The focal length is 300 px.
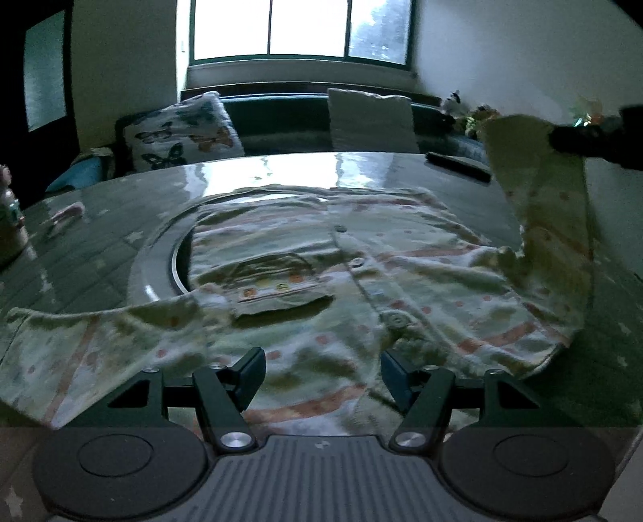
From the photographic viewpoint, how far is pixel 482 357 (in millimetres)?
189

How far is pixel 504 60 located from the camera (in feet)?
4.335

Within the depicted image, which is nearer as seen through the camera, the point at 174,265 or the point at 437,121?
the point at 174,265

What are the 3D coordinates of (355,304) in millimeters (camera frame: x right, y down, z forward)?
(24, 17, 233)

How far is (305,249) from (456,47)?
102.13 inches

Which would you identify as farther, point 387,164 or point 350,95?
point 350,95

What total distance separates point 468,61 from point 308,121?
4.635 feet

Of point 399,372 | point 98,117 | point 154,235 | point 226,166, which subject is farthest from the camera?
point 98,117

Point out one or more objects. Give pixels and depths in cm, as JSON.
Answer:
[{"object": "pale shirt", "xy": [321, 281], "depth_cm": 26.2}, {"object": "grey-green desk", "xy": [100, 249], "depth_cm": 28.8}, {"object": "cushion", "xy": [181, 136], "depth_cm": 133.0}]

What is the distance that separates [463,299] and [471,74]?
238.7cm

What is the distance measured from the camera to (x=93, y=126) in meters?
1.341

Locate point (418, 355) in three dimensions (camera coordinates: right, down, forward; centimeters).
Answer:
(6.3, 4.9, 19.0)

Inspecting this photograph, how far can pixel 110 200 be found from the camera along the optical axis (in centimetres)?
40.3

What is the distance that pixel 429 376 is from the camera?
0.334 feet

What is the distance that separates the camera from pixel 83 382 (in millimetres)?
154

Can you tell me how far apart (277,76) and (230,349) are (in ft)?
8.588

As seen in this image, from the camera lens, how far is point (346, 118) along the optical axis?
169.3 cm

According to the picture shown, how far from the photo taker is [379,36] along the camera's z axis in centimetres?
210.4
